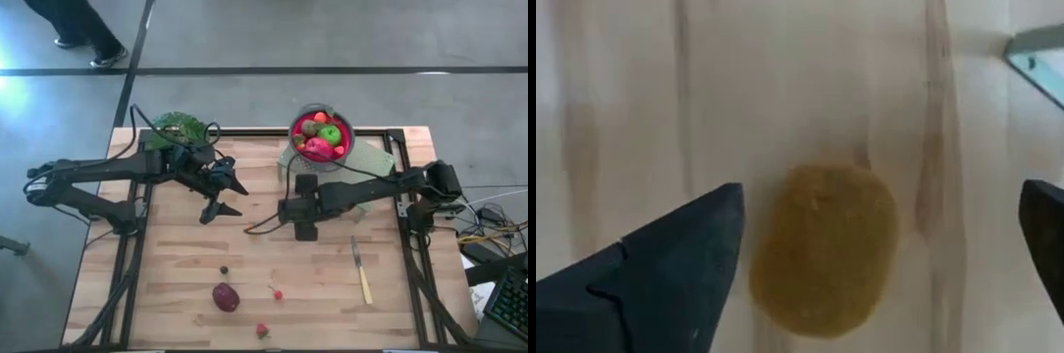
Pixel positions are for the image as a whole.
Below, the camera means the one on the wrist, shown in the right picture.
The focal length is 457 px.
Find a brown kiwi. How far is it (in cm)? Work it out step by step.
Location: (822, 251)
Endpoints: (798, 334), (855, 163)
Apparent span = sqrt((855 - 798)**2 + (334 - 163)**2) = 180 px
Real span ~ 7.0 cm
Distance = focal length * real span / apparent span = 457 * 7.0 / 180 = 17.8 cm
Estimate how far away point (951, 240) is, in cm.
25.1
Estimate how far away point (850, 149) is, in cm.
22.2
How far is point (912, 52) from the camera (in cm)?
23.1
